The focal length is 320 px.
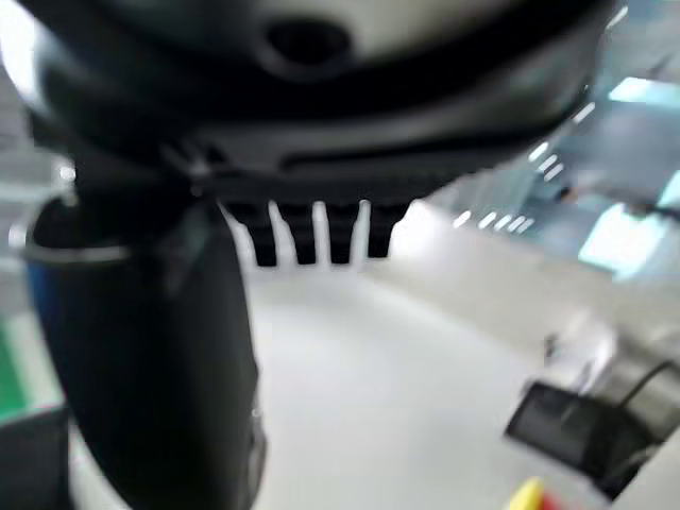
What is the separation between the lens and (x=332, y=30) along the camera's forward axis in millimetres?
41

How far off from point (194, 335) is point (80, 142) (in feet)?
0.12

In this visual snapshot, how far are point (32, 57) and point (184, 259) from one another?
0.107 feet

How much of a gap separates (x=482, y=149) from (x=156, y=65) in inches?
2.03

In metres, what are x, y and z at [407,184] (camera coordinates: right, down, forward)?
(0.015, -0.017, 0.067)

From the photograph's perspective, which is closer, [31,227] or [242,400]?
[31,227]

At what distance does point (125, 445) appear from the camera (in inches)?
2.37

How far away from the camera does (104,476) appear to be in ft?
0.21

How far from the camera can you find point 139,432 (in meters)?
0.06

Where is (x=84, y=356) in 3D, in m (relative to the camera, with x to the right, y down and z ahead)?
(-0.043, 0.015, 0.054)

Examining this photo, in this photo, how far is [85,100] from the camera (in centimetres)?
4.4

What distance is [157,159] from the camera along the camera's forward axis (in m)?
0.05

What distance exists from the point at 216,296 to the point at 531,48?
0.06 meters

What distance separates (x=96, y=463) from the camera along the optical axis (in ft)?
0.21

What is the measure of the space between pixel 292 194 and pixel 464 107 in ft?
0.12

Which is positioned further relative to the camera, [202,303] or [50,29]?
[202,303]

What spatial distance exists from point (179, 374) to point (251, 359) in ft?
0.07

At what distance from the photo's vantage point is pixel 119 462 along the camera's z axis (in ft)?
0.20

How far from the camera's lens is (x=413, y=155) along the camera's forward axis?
0.185 feet

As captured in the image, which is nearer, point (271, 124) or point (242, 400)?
point (271, 124)

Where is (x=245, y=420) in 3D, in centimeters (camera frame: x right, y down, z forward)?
(-2.2, 3.6, 7.6)
